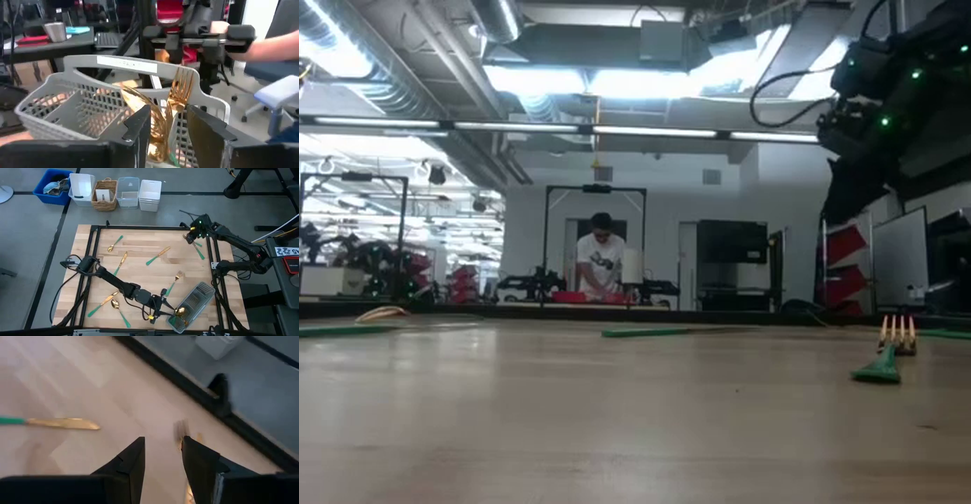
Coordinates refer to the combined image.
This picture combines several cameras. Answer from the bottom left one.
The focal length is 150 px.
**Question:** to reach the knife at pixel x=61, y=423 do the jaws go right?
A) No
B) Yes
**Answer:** A

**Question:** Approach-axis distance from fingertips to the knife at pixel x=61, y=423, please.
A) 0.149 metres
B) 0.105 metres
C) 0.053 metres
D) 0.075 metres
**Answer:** A

